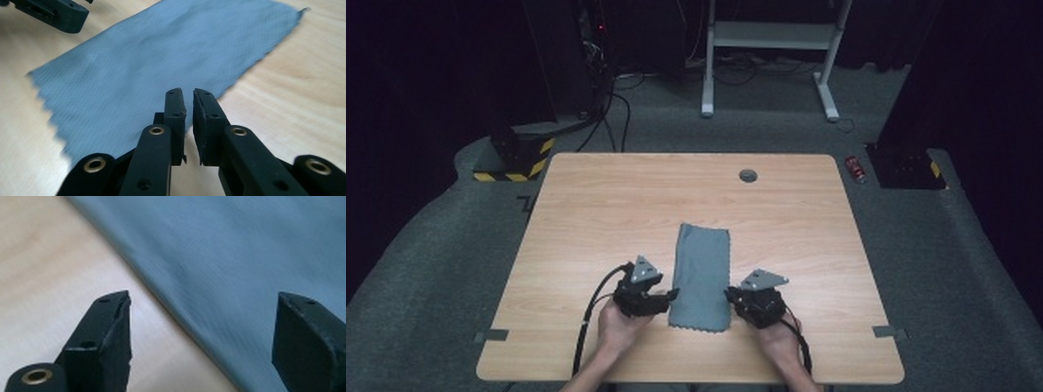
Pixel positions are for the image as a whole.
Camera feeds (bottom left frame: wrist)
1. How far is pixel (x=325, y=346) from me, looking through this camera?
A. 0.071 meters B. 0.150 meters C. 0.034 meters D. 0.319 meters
A.
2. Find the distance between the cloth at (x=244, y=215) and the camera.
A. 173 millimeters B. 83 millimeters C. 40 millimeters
A.
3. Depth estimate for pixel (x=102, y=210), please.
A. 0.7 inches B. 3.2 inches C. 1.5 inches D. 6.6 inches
D.
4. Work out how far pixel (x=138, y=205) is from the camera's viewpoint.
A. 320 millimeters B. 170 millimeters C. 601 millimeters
B.
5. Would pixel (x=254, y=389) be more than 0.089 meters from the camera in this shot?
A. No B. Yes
B.
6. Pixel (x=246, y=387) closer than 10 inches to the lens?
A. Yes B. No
A.
